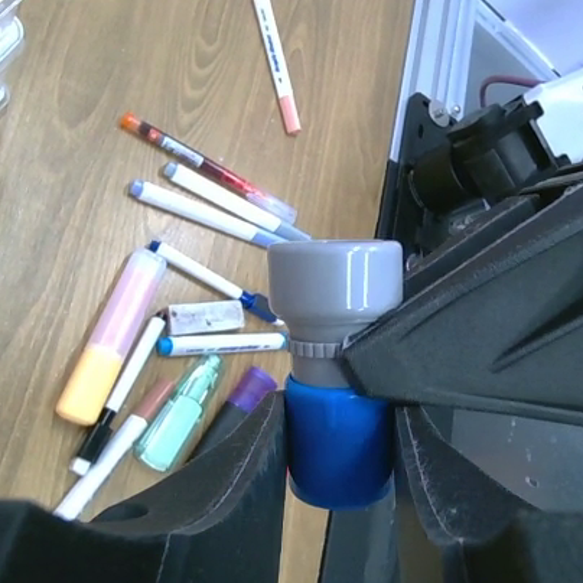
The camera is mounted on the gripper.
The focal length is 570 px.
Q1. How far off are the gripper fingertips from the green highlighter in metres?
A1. 0.249m

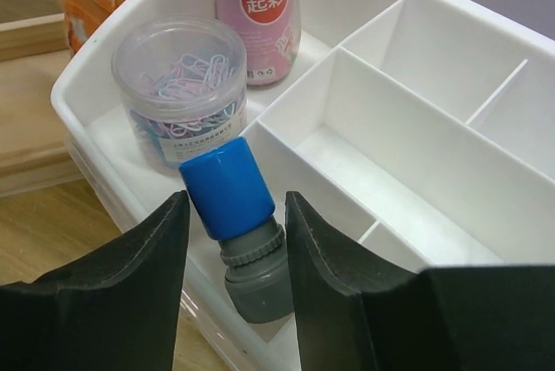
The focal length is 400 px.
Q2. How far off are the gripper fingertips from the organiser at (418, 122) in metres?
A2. 0.085m

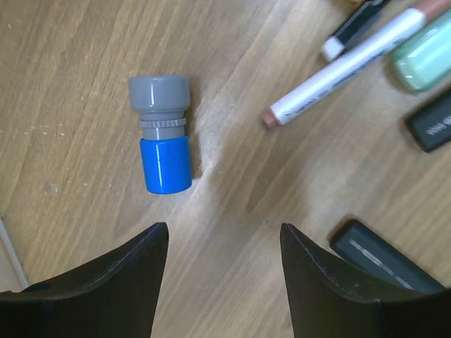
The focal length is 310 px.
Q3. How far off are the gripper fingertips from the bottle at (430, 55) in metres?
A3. 0.136m

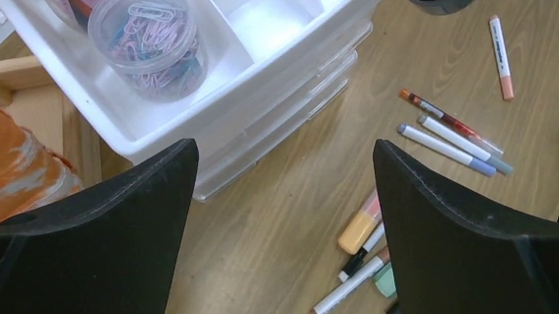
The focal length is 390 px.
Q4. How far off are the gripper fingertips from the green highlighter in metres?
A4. 0.321m

